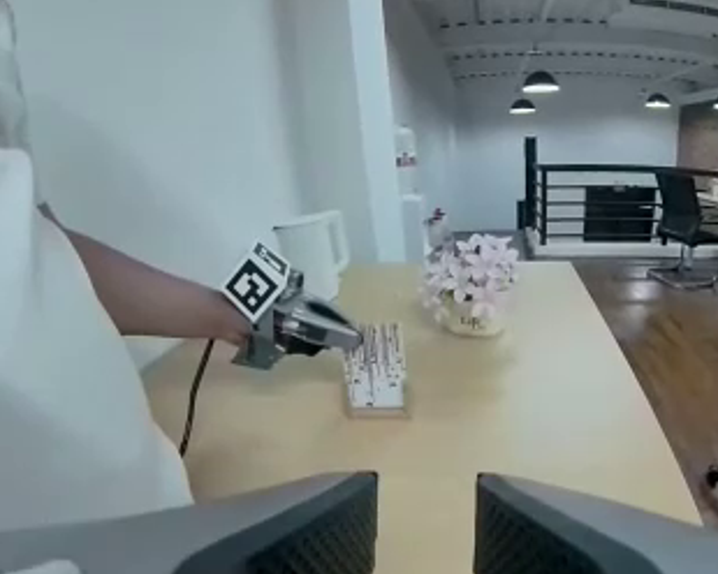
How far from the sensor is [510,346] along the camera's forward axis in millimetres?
611

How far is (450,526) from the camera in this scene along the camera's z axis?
31.0 cm

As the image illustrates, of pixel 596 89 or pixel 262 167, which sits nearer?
pixel 262 167

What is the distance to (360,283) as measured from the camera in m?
1.047

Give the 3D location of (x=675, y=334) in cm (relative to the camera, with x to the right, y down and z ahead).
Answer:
(187.8, 26.9, 157.5)

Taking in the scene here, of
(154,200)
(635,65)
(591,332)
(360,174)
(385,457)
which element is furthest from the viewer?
(635,65)

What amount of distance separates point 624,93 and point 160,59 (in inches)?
239.09

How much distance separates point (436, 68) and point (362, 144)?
11.838ft

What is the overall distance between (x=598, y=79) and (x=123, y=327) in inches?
246.36

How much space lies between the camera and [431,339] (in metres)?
0.681

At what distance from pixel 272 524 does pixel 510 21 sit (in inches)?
215.28

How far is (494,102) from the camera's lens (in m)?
4.773

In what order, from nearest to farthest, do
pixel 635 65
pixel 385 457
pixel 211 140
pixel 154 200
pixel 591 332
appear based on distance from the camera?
pixel 385 457 → pixel 591 332 → pixel 154 200 → pixel 211 140 → pixel 635 65

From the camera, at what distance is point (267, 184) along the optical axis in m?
1.197

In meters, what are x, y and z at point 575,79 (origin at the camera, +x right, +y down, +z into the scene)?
(3.126, -3.222, 4.260)

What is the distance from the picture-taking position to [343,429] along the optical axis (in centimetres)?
48.1

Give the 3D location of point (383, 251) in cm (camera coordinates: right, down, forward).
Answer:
(10.7, -16.2, 157.4)

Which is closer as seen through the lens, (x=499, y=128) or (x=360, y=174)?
(x=360, y=174)

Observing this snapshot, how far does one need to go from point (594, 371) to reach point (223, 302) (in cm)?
58.0

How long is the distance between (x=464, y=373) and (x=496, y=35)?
5.086 meters

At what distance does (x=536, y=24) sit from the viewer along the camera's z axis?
11.897 feet

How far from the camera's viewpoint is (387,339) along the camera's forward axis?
468 millimetres

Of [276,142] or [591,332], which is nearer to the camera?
[591,332]
